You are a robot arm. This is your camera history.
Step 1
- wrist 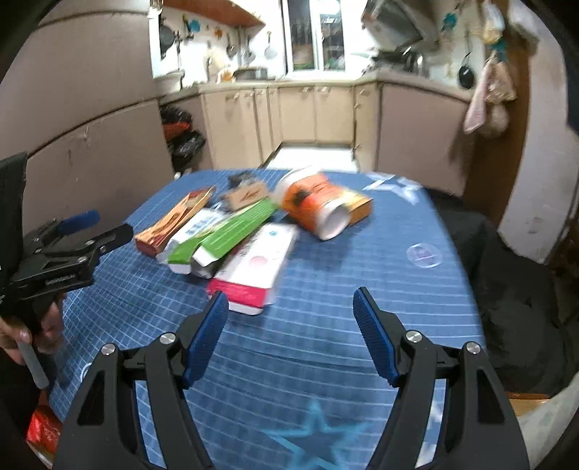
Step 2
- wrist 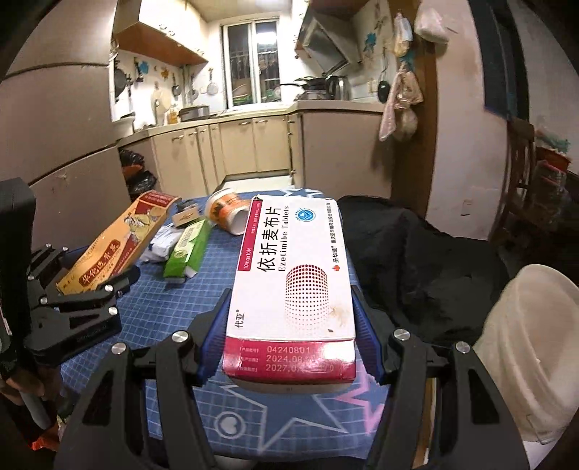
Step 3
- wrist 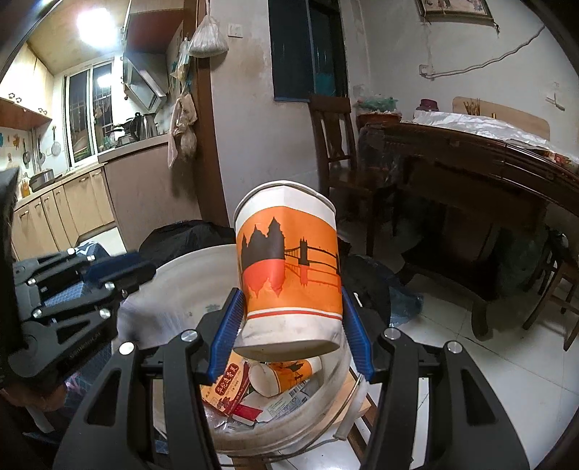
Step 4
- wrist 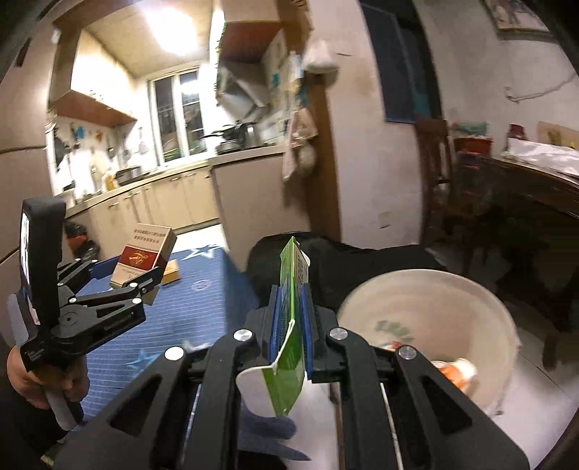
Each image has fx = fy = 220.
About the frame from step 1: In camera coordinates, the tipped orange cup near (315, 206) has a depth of two hundred forty-nine millimetres.
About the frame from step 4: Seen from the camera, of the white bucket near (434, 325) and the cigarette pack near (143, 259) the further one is the white bucket.
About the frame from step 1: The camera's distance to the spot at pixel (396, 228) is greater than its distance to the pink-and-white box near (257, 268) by sixty-seven millimetres.
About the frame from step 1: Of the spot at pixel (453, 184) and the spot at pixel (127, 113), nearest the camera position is the spot at pixel (127, 113).
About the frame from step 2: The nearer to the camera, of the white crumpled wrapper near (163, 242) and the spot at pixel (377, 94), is the white crumpled wrapper near (163, 242).
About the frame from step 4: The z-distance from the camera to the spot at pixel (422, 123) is one thousand forty-seven millimetres.
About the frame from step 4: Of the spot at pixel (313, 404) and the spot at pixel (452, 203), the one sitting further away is the spot at pixel (452, 203).
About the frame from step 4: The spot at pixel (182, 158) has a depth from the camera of two thousand six hundred sixty-five millimetres.
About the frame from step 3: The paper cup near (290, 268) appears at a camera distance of ninety-eight millimetres.
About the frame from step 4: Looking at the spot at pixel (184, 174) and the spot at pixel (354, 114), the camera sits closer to the spot at pixel (354, 114).
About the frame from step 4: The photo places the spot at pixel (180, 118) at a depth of two thousand four hundred fifty-six millimetres.
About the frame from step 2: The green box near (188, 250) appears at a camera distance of three hundred thirty millimetres.
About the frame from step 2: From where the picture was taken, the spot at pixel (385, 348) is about sixty-eight millimetres away.
